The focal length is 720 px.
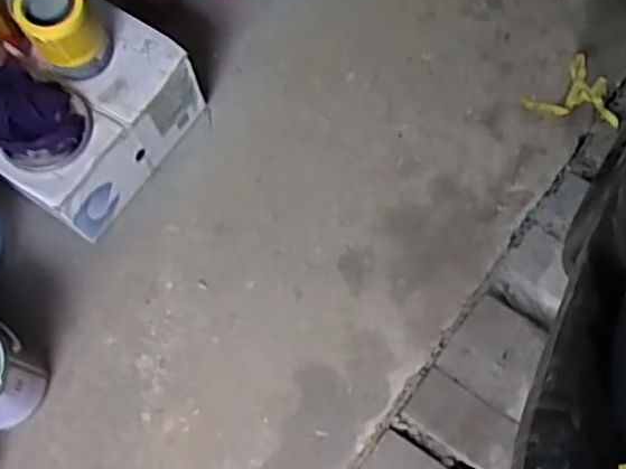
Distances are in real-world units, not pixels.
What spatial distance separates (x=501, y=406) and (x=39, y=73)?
0.910 m

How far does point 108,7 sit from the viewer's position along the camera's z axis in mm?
1246

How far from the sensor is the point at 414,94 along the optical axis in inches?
53.82

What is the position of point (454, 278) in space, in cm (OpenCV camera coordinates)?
(24.4, 7.6, 123.5)

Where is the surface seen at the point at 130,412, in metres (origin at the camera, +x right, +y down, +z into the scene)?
(-0.283, 0.279, 1.137)

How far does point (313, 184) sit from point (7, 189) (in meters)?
0.502

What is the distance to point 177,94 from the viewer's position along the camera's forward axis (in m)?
1.246

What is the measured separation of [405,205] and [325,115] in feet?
0.765

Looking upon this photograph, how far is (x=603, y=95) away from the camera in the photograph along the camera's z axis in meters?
1.357

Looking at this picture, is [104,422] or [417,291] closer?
[104,422]

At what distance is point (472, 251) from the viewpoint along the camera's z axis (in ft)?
4.096

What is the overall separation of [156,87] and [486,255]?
2.035 ft

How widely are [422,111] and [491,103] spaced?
0.423ft

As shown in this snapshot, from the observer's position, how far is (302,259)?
1.250m

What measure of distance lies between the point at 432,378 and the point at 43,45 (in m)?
0.799

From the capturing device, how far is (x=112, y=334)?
1189mm

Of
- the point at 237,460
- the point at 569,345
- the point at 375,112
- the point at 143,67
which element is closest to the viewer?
the point at 569,345

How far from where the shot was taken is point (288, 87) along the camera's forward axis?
54.60 inches

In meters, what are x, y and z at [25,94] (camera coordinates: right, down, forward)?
(-0.436, -0.211, 1.161)

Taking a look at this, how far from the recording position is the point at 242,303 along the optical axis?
1213mm

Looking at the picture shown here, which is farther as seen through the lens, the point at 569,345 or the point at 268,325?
the point at 268,325

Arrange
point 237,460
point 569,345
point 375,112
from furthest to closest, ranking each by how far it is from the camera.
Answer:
point 375,112
point 237,460
point 569,345

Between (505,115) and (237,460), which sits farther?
(505,115)
